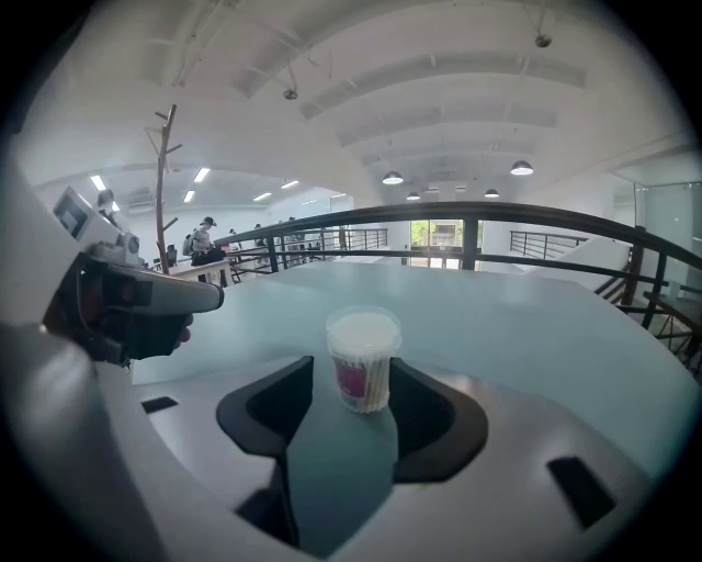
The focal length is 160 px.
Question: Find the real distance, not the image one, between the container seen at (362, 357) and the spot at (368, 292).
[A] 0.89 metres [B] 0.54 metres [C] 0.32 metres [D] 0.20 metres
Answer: [C]

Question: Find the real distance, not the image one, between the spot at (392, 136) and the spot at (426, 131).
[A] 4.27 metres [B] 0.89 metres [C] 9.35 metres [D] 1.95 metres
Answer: [B]

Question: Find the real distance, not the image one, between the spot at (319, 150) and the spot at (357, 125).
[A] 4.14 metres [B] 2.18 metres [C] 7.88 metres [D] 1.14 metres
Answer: [D]

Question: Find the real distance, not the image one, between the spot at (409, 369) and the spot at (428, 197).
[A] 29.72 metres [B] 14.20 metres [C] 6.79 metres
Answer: [C]

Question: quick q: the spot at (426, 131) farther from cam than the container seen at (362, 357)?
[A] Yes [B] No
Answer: [A]

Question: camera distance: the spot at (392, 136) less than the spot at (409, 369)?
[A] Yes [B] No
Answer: [B]

